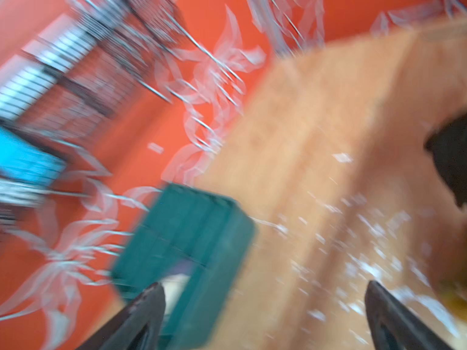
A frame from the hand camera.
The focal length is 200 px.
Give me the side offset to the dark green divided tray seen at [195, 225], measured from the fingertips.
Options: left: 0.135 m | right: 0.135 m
left: 0.135 m
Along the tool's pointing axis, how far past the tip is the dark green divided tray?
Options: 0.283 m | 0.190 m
0.283 m
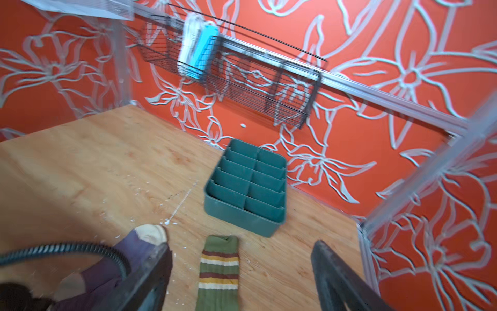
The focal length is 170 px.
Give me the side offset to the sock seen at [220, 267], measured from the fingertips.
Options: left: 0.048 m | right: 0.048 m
left: 0.048 m
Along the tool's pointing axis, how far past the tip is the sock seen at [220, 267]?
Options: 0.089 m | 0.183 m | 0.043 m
0.183 m
